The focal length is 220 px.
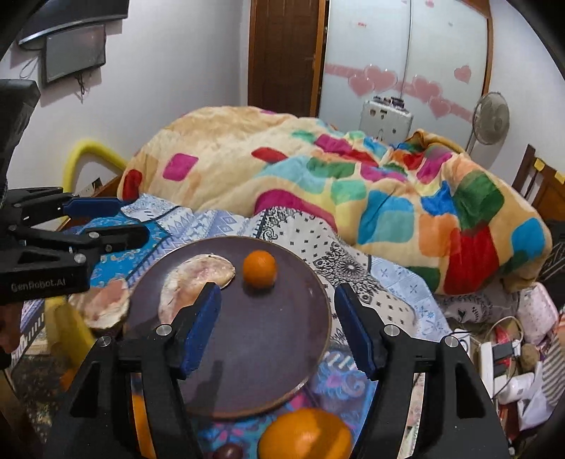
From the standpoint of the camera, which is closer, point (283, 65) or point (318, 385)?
point (318, 385)

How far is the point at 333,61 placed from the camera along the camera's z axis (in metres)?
1.33

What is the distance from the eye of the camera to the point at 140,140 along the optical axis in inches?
47.01

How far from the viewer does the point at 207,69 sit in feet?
5.04

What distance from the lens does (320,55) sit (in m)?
1.29

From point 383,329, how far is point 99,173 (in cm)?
147.7

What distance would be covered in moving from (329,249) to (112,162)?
4.513ft

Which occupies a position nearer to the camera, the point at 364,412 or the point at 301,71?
the point at 364,412

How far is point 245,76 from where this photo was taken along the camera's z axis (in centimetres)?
209.8

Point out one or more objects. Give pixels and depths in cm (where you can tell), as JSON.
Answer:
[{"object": "larger orange", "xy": [305, 438]}, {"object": "small orange", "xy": [260, 267], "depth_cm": 20.6}, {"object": "dark round fruit", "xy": [228, 452]}]

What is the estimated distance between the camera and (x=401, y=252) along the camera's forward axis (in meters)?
0.35

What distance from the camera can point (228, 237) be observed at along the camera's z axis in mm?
255

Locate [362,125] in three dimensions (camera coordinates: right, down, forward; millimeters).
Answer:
(609, -773, 1329)

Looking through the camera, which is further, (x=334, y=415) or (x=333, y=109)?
(x=333, y=109)

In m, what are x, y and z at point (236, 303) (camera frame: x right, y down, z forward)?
(-0.039, 0.068, 0.205)

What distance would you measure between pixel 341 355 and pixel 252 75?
2.78 metres

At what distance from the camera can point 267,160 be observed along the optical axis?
51.3cm

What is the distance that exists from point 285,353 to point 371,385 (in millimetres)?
83
